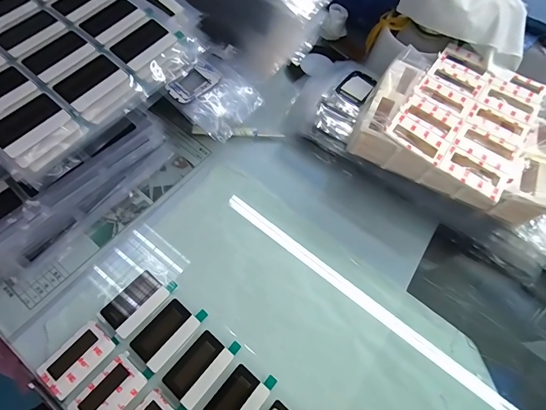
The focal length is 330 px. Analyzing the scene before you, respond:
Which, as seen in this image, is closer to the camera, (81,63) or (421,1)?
(81,63)

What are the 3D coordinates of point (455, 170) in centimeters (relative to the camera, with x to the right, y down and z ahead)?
(15.8, -3.0, 30.5)

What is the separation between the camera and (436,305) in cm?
34.4

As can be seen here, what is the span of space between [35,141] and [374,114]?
0.302m

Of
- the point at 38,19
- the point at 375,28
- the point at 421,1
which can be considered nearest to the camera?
the point at 38,19

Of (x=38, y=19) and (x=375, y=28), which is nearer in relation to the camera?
(x=38, y=19)

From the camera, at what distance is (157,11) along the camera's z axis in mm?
325

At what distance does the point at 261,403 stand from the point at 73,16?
39.0 cm

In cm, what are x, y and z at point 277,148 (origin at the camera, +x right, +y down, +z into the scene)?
(0.4, -6.8, 40.3)

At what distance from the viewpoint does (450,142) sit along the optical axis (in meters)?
0.322

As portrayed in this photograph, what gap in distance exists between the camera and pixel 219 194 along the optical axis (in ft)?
1.180

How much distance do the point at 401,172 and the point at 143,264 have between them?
0.272 m

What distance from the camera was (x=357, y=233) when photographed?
1.246 ft

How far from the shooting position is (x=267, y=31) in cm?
38.4

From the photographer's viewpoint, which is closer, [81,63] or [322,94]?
[81,63]

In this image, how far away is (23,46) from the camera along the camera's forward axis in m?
0.280

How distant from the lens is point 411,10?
389 mm

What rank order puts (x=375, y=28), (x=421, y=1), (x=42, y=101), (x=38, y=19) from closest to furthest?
(x=42, y=101) → (x=38, y=19) → (x=421, y=1) → (x=375, y=28)

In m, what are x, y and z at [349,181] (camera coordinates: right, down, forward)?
(0.088, -0.027, 0.397)

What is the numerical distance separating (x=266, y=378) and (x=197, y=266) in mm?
116

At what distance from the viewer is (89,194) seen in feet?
1.008

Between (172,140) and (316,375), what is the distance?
28.3cm

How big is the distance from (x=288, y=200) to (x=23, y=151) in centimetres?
25.3
